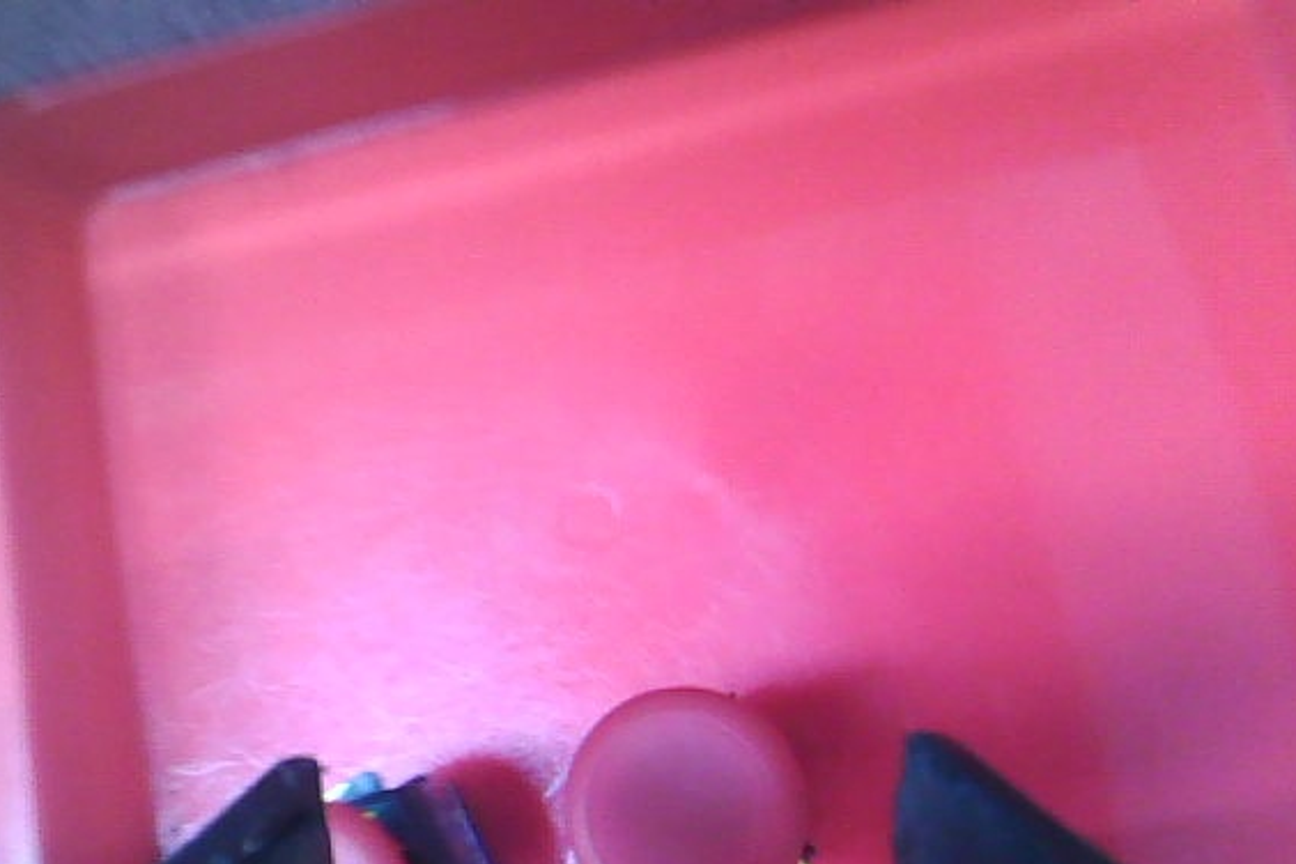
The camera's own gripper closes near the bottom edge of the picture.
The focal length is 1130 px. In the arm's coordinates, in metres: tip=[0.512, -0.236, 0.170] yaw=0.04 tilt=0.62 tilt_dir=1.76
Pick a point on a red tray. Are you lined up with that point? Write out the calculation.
Red tray: pixel (444, 378)
Where the gripper would land, going straight down: (675, 828)
Gap right in the picture ≈ -0.057 m
Gap up in the picture ≈ 0.107 m
Picture right, in the arm's axes = (cos(yaw), sin(yaw)) = (cos(0.04), sin(0.04)) = (0.999, 0.040)
Picture up, in the arm's axes = (-sin(yaw), cos(yaw)) = (-0.040, 0.999)
Move = gap right × picture right + gap up × picture up = -0.057 × (0.999, 0.040) + 0.107 × (-0.040, 0.999) = (-0.061, 0.105) m
New position = tip + move = (0.512, -0.236) + (-0.061, 0.105) = (0.451, -0.131) m
Length of the move = √((-0.061)² + 0.105²) = 0.121 m
Lined up (within 0.02 m)? 0.121 ≥ 0.02, so no
